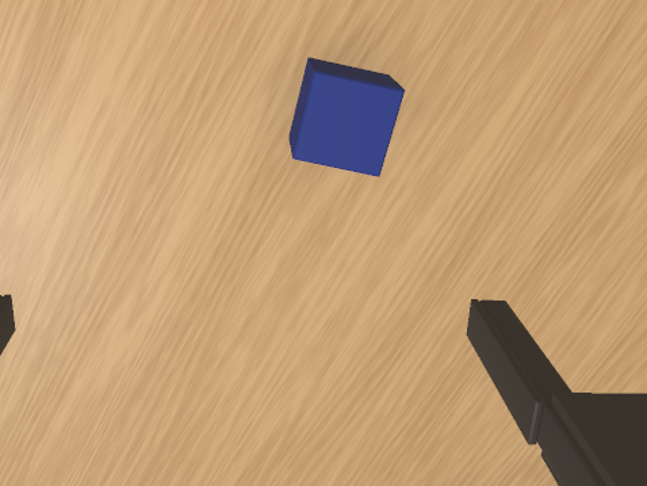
Is the block leftwards compared to the claw?
Answer:
no
Advance the TCP 0.04 metres along its approach direction: would it remain short of the block?
Answer:
yes
In gripper-forward terms, how far away is point (184,463) from the tips, in metres? Leave out the unit.
Answer:
0.107
Could you tell me how far to the left or right point (184,463) is from the fingers, in metres? Leave out the unit. Positive means left.
Answer:
+0.024
